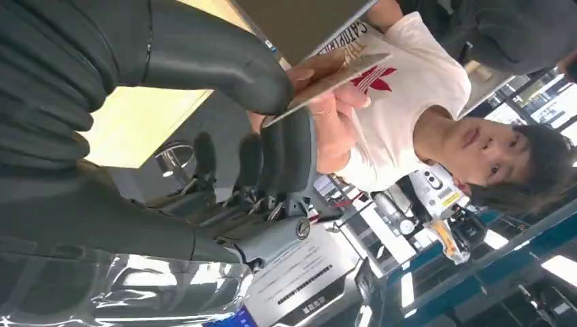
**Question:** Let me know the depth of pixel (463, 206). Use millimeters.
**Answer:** 1669 millimeters or so.

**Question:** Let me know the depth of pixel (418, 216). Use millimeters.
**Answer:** 1774 millimeters or so.

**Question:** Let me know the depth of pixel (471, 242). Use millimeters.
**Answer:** 1643 millimeters or so.

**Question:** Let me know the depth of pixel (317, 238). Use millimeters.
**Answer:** 5618 millimeters or so.

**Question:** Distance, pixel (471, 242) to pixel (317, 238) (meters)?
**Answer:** Approximately 4.114 meters.

